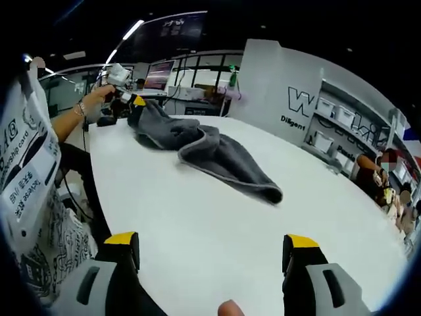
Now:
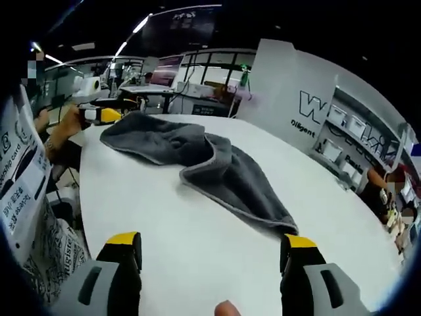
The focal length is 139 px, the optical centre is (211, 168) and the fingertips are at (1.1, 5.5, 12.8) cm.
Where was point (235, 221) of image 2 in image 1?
[225, 188]
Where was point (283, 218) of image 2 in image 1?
[267, 183]
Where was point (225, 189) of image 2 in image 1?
[217, 165]
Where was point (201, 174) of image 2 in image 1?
[195, 153]
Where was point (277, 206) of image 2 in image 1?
[262, 177]
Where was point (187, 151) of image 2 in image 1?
[183, 138]
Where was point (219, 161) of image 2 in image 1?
[208, 141]
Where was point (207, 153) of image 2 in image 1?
[200, 138]
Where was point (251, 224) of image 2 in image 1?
[239, 189]
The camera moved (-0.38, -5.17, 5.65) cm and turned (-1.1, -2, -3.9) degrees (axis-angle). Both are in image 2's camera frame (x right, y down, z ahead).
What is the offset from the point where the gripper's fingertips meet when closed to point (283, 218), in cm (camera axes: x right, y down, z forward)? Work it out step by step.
Same point in image 1: (267, 183)
Lens distortion: too large to triangulate
Depth by eye ≈ 21.2 cm
Right of the camera ≈ 12.8 cm
Down from the camera ≈ 8.8 cm
From the fingertips = (right, down, depth) - fingertips = (12.8, 8.8, 21.2) - (1.1, 5.5, 12.8) = (11.7, 3.3, 8.4) cm
Between the fingers? no
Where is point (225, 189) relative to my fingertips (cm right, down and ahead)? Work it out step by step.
Same point in image 1: (217, 165)
Lens distortion: small
With the camera's turn undone = (217, 165) rotated by (1.1, 2, 3.9) degrees = (222, 163)
Shift in y = 163 - 189 = -26 px
Pixels from centre = 163 - 168 = -5 px
Depth = (focal length · move down - pixels from centre · move ahead) / shift = (139 · (-5.17) - (-5) · 5.65) / (-26) = (-718.63 - (-28.25)) / (-26) = -690.38 / (-26) = 26.6 cm
Right of the camera = (x - centre x) · depth / focal length = (225 - 211) · 26.6 / 139 = 2.7 cm
Down from the camera = (y - centre y) · depth / focal length = (189 - 168) · 26.6 / 139 = 4.0 cm
From the fingertips = (right, down, depth) - fingertips = (2.7, 4.0, 26.6) - (1.1, 5.5, 12.8) = (1.6, -1.5, 13.8) cm
Between the fingers? no
